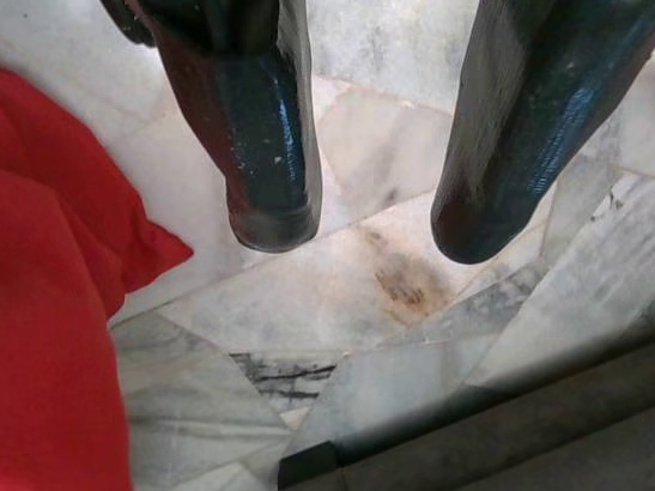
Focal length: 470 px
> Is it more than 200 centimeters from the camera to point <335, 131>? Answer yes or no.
no
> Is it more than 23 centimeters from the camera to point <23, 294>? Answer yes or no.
yes
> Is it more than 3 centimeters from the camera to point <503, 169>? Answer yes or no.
yes
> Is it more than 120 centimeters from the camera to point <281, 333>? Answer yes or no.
no
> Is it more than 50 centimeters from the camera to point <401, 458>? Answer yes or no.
yes
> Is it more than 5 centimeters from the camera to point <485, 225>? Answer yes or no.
yes
